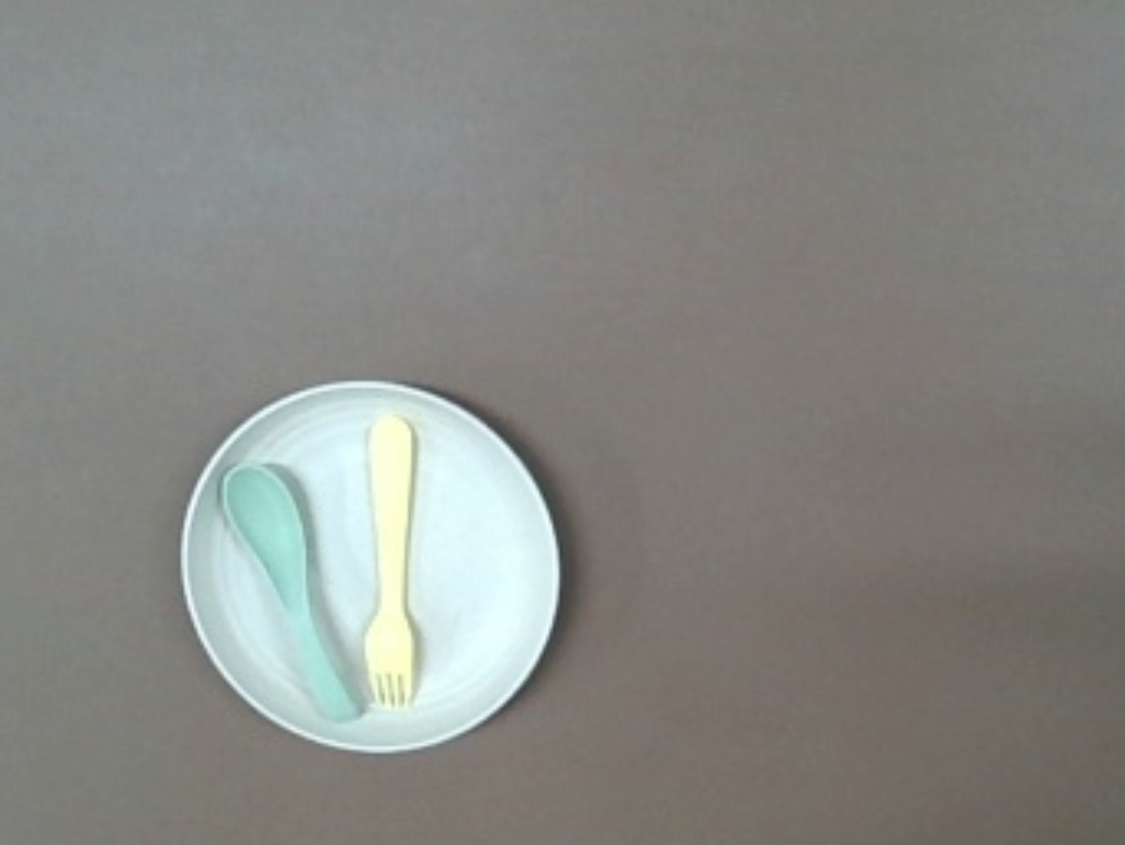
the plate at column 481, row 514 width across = 20.0 cm
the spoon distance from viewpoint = 67.4 cm
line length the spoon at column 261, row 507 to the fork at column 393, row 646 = 10.1 cm
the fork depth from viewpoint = 68.5 cm
